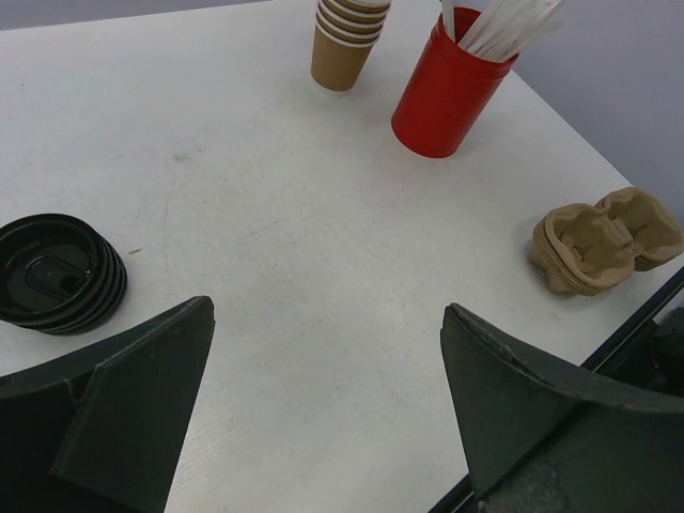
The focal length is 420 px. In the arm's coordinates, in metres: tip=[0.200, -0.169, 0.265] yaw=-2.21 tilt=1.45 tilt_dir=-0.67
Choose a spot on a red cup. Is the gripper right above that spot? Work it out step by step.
Red cup: at (452, 84)
Spot straight below the gripper: (258, 431)
Offset right in the picture: about 0.169 m
Offset up in the picture: about 0.370 m
Picture right, in the arm's axes = (cos(yaw), sin(yaw)) = (cos(-2.21), sin(-2.21)) = (-0.597, -0.803)
Picture up, in the arm's axes = (-sin(yaw), cos(yaw)) = (0.803, -0.597)
Move = offset right * picture right + offset up * picture up = 0.169 * (-0.597, -0.803) + 0.370 * (0.803, -0.597) = (0.196, -0.357) m
Target = tip + move = (0.200, -0.169) + (0.196, -0.357) = (0.396, -0.526) m
Length of the move = sqrt(0.196^2 + (-0.357)^2) = 0.407 m
Lined up (within 0.02 m)? 0.407 >= 0.02, so no
